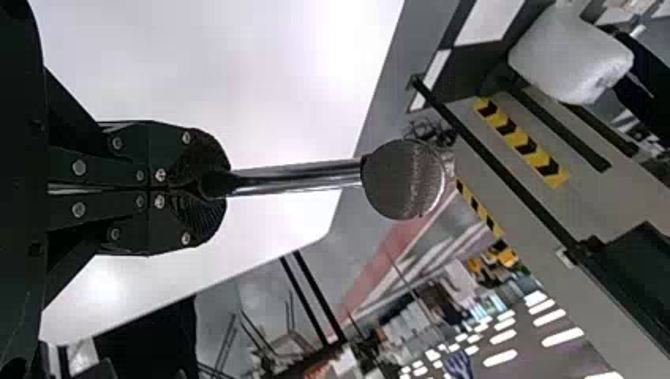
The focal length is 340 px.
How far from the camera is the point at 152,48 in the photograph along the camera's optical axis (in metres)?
0.32

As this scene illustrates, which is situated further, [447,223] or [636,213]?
[447,223]

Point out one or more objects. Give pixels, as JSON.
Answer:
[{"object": "hammer", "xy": [403, 180]}]

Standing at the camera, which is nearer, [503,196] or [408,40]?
[408,40]

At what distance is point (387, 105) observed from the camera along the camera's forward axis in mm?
1954

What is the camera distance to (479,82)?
2.29m

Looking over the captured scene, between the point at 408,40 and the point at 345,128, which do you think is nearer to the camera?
the point at 345,128

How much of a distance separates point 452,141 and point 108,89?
2.60 meters

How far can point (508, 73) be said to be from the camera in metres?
2.27

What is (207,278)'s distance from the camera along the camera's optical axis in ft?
2.47

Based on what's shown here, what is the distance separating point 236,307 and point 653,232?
3.23m

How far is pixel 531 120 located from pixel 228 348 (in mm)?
3800

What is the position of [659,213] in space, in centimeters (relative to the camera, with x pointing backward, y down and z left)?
(-201.6, 15.5, -192.4)

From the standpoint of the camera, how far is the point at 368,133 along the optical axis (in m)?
2.10

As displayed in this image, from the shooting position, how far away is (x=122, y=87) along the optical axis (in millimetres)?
332

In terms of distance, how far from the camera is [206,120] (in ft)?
1.36

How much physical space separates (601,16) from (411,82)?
5.219ft

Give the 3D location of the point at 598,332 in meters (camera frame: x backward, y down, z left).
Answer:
(-2.149, 0.917, -1.664)
